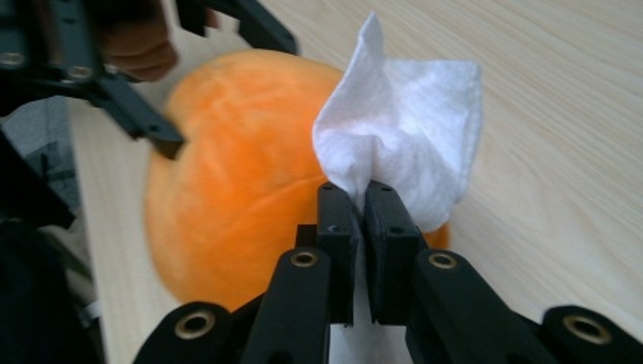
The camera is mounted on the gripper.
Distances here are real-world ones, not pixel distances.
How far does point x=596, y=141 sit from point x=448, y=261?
roughly 19.5 cm

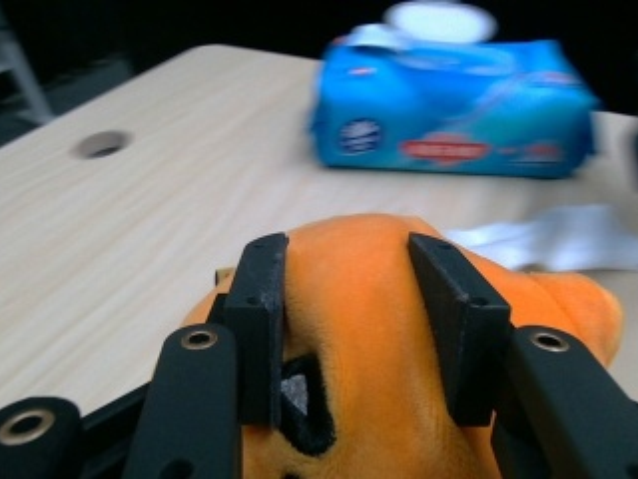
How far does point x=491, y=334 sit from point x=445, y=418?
roughly 1.9 cm

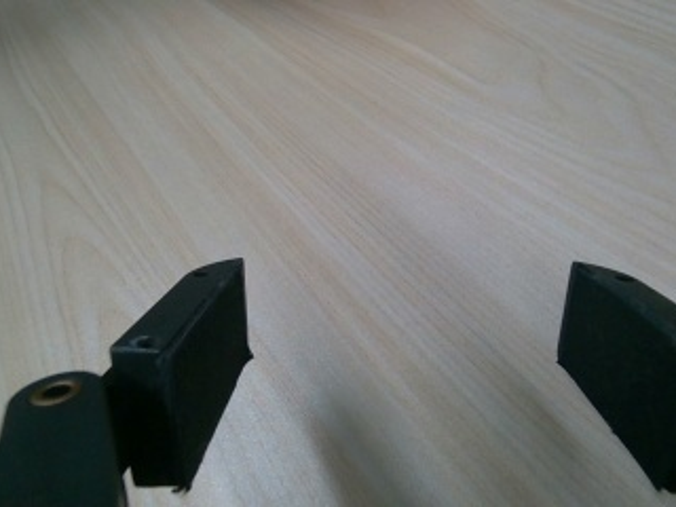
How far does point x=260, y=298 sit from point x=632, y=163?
roughly 12.4 cm

